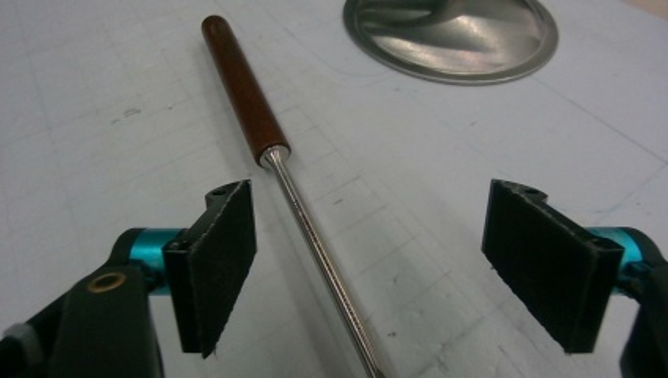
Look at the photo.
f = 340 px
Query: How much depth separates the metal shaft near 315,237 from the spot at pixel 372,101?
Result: around 5.0 cm
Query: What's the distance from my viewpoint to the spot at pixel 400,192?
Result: around 15.9 cm
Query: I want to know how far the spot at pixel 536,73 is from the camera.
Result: around 21.1 cm
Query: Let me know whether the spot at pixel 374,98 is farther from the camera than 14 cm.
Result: yes
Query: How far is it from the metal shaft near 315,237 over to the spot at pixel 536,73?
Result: around 17.5 cm
